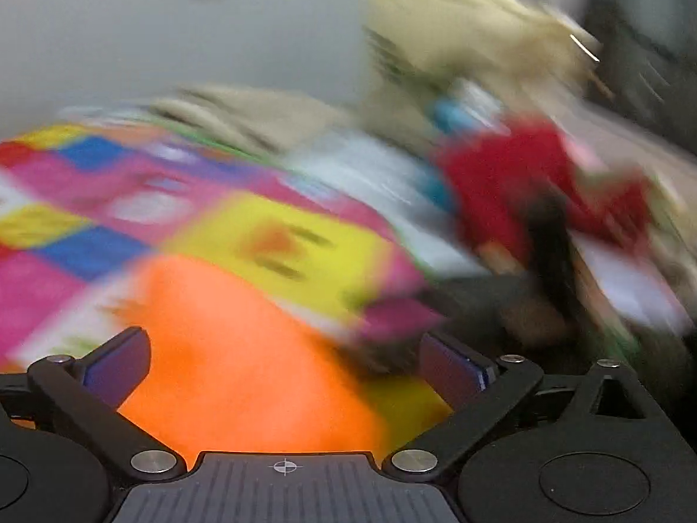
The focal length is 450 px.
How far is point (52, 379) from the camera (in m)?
0.081
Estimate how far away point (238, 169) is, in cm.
62.5
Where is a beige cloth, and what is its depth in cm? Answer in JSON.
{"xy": [260, 122], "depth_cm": 76.3}
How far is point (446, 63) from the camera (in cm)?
76.7
